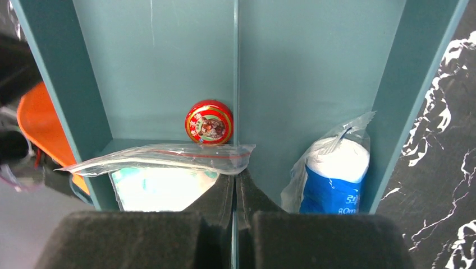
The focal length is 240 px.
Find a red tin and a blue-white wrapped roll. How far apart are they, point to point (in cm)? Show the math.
Red tin: at (209, 121), depth ≈ 12.3 cm
Blue-white wrapped roll: at (337, 174), depth ≈ 12.2 cm
Difference in the image plane ≈ 7.0 cm
Depth difference = 12.3 − 12.2 = 0.1 cm
Total distance = √(difference in the image plane² + depth difference²) = √(7.0² + 0.1²) = 7.0 cm
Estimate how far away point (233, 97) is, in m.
0.128
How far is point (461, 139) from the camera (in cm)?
28.2
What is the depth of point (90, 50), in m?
0.120
